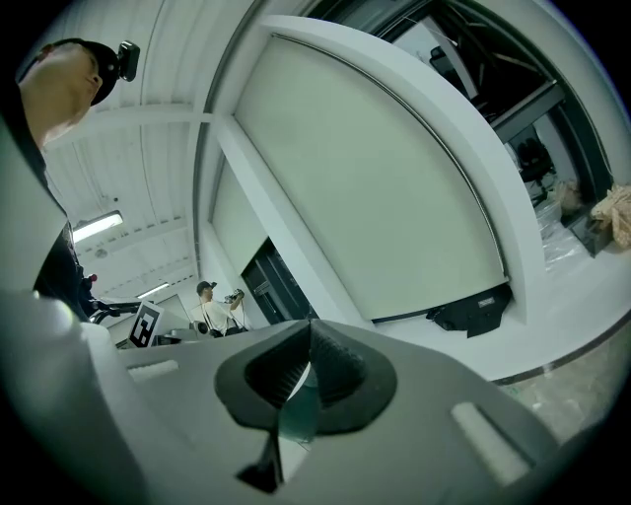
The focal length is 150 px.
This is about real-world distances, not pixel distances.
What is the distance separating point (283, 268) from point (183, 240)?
8.423 feet

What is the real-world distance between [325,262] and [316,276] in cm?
10.8

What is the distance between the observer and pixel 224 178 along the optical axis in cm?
142.7

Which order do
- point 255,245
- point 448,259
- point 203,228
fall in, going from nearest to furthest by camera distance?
point 448,259, point 255,245, point 203,228

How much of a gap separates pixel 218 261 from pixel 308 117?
2.144 metres

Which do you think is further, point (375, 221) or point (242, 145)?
point (242, 145)

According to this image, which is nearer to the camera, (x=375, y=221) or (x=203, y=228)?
(x=375, y=221)

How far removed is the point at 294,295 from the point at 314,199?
3.706ft

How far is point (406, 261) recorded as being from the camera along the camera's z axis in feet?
1.868

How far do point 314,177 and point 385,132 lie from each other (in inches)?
15.30

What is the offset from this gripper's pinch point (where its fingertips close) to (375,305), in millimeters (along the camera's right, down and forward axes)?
(324, 243, 625)

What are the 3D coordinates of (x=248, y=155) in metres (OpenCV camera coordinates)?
(-0.447, -0.634, 0.857)

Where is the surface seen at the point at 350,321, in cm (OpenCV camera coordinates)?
(19.1, 38.9, 75.2)

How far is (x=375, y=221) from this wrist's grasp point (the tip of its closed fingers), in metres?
0.589

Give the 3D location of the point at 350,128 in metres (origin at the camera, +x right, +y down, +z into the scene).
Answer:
(0.150, -0.517, 0.526)

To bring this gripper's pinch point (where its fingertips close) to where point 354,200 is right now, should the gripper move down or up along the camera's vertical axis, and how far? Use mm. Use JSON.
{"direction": "up", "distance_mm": 270}

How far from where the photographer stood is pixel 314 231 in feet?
2.732

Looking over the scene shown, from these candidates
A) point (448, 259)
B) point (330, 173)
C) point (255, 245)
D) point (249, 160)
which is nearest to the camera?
point (448, 259)

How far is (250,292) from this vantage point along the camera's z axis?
202.4 cm

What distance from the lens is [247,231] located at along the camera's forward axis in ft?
4.726

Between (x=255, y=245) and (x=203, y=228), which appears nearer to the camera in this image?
(x=255, y=245)

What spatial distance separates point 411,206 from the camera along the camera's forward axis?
0.496 m

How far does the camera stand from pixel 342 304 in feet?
2.528

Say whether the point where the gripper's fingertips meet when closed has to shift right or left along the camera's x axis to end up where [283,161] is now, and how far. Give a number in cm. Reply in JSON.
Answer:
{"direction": "left", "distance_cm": 18.3}

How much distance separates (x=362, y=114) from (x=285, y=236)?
0.686 meters

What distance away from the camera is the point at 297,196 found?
82.7 centimetres

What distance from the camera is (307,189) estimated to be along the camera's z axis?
77.0cm
